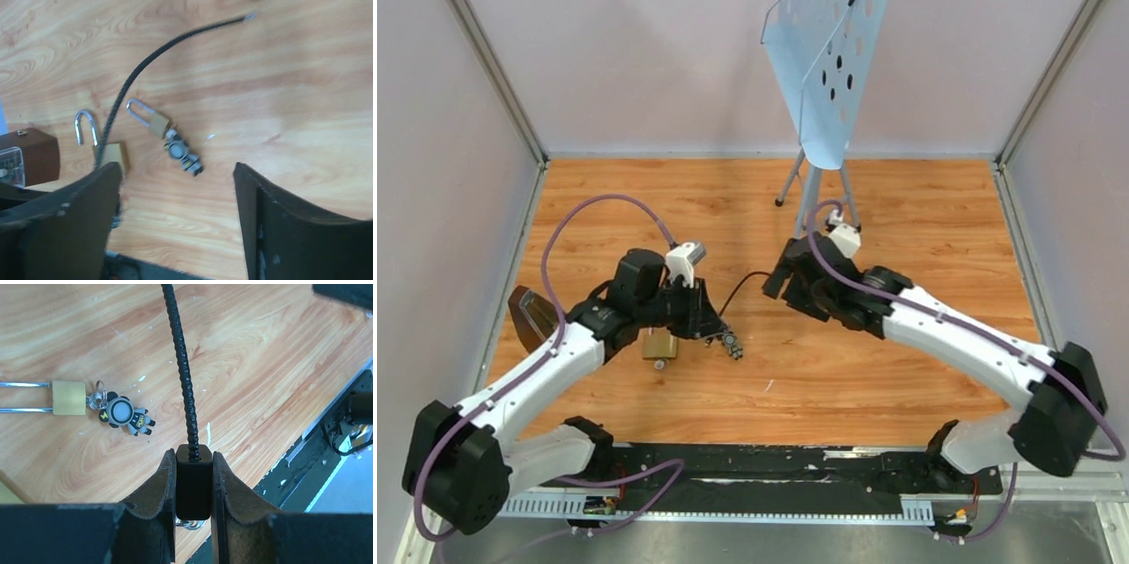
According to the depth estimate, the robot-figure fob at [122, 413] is 237 millimetres from the camera.
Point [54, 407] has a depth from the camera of 216 millimetres.
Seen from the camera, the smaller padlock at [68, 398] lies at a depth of 220 millimetres.
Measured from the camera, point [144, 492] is 87 millimetres away.
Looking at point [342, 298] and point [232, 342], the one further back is point [232, 342].
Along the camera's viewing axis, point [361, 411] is 436 millimetres out.
